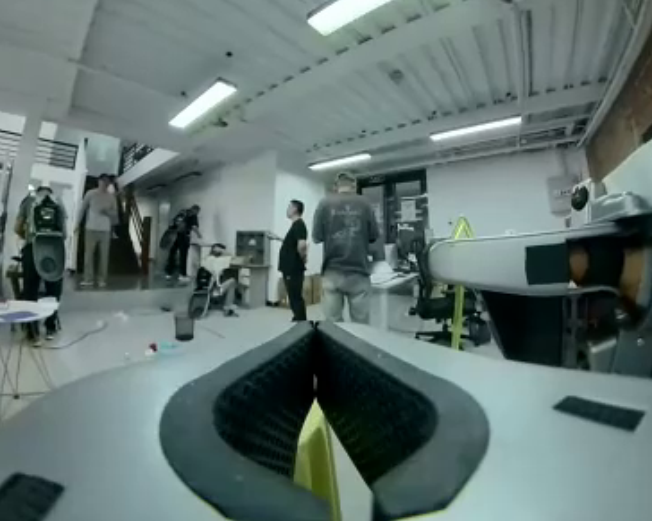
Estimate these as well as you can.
From the lens, the point at column 208, row 339 is about 3.19 metres away.
The z-distance from the camera to the point at column 228, row 183 is 5.43 metres.
In this image, the depth of the point at column 520, row 68 is roughly 1.97 metres.
Comparing how far the point at column 443, row 33 and the point at column 473, row 122 are from the camera, the farther is the point at column 473, row 122.
Relative to the point at column 291, row 140, the point at column 380, row 183 is further back by 1.49 metres.
